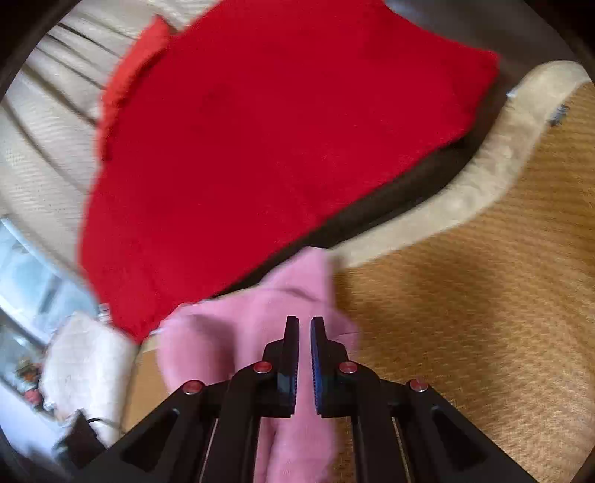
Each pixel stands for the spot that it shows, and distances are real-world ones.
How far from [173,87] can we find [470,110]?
1.518 feet

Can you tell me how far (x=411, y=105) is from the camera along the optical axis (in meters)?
0.195

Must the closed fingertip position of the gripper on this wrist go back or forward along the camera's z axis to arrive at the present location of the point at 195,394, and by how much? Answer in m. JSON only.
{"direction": "back", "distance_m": 0.065}

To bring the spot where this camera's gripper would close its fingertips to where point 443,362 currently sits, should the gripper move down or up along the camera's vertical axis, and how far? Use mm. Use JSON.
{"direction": "down", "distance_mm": 38}

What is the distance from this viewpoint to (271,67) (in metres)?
0.227

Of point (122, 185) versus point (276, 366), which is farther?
point (122, 185)

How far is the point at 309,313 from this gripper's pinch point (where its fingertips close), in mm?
46

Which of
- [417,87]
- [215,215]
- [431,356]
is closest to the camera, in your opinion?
[431,356]

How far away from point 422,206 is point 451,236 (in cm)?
5.3

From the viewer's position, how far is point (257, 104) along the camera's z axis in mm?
249

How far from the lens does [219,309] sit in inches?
7.63

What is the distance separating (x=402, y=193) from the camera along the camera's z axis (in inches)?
8.78

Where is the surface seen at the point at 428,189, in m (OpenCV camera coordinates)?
(0.139, -0.078, 0.213)

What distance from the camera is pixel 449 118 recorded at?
183 mm

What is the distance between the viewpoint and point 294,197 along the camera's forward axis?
0.266 meters

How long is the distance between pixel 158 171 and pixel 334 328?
1.386 feet

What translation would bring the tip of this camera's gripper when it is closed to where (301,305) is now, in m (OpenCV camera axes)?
(-0.001, -0.001, 0.050)

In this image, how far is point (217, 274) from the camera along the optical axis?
0.370m

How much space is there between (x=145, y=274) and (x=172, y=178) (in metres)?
0.275

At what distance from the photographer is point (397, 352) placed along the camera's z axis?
0.524 feet

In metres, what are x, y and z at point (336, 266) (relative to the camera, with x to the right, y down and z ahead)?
(0.039, 0.007, 0.251)

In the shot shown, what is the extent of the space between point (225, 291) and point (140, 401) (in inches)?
17.47

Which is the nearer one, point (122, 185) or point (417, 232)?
point (417, 232)

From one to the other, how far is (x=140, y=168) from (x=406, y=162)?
0.494 meters

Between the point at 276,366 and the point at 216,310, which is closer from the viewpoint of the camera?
the point at 276,366

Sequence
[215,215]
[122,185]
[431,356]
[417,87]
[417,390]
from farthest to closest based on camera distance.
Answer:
[122,185] → [215,215] → [417,87] → [431,356] → [417,390]

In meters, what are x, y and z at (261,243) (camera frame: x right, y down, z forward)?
(-0.055, -0.023, 0.308)
